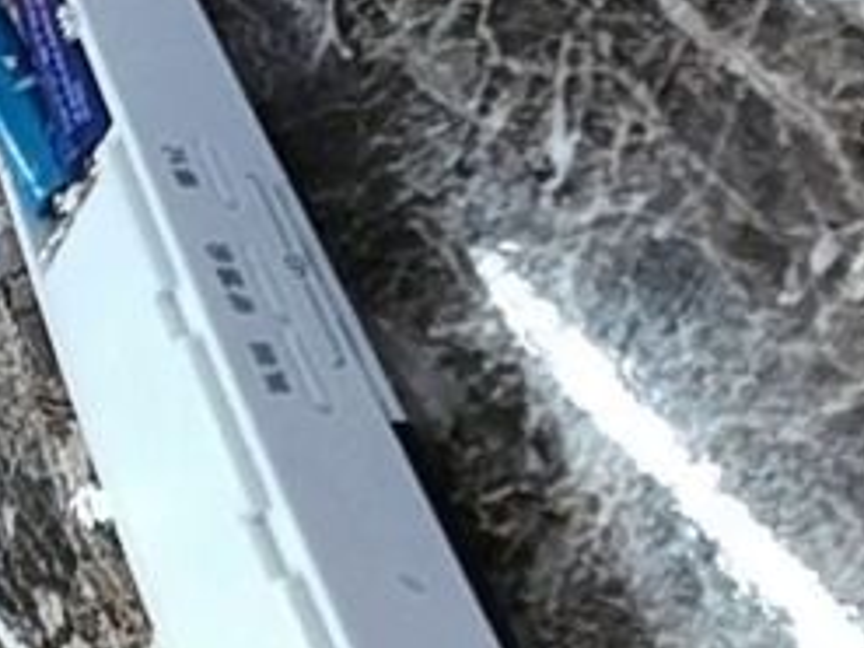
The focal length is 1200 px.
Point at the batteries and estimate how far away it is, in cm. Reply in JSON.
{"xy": [12, 57], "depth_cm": 14.4}
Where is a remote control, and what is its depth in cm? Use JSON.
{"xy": [267, 422], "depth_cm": 11.3}
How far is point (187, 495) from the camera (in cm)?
11.8
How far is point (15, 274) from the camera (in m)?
0.20
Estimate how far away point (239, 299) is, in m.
0.12
